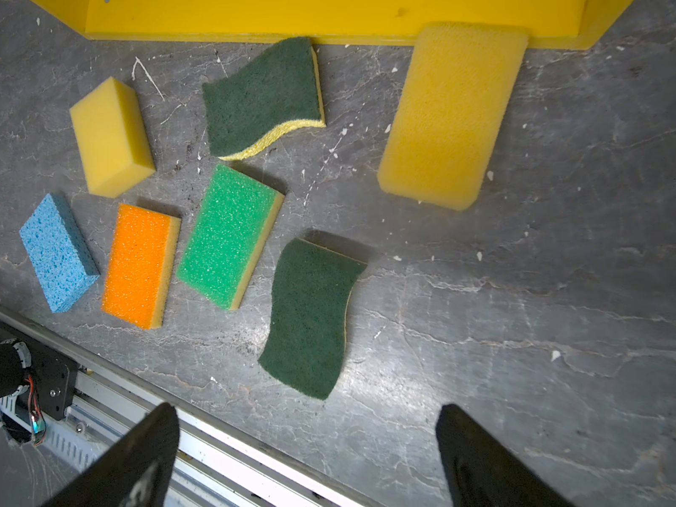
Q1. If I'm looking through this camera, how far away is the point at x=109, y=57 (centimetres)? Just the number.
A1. 31.7

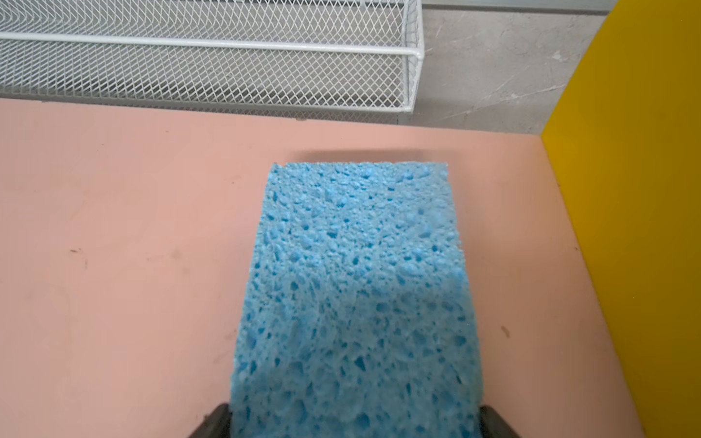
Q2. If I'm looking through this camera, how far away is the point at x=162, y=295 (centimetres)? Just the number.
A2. 12.2

